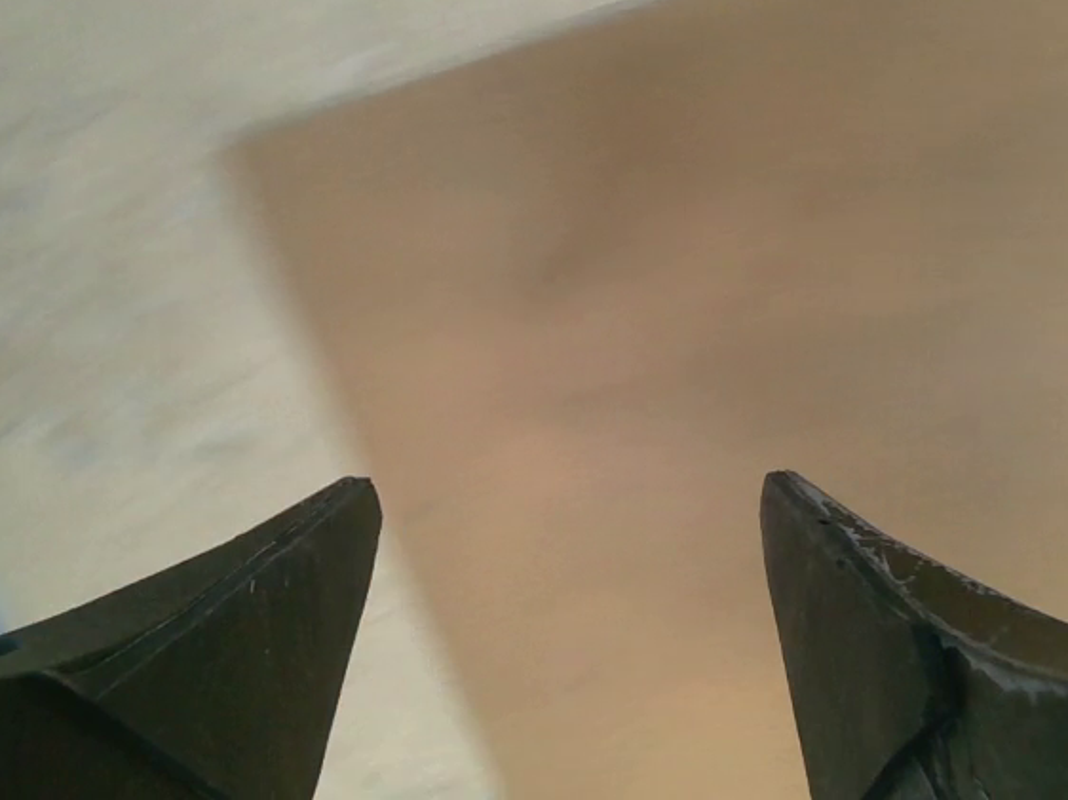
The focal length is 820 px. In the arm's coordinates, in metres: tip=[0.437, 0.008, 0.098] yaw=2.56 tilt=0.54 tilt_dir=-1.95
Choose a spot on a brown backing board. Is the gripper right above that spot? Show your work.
Brown backing board: at (916, 221)
Where the gripper would land: (616, 359)
Gap right in the image ≈ 0.075 m
Gap up in the image ≈ 0.039 m
Image right, in the arm's axes = (cos(yaw), sin(yaw)) = (cos(2.56), sin(2.56)) = (-0.836, 0.549)
Image up, in the arm's axes = (-sin(yaw), cos(yaw)) = (-0.549, -0.836)
Move = gap right · image right + gap up · image up = 0.075 · (-0.836, 0.549) + 0.039 · (-0.549, -0.836) = (-0.084, 0.009) m
Goal = tip + move = (0.437, 0.008) + (-0.084, 0.009) = (0.353, 0.017) m
Distance to move = √((-0.084)² + 0.009²) = 0.084 m
Lined up (within 0.02 m)? 0.084 ≥ 0.02, so no
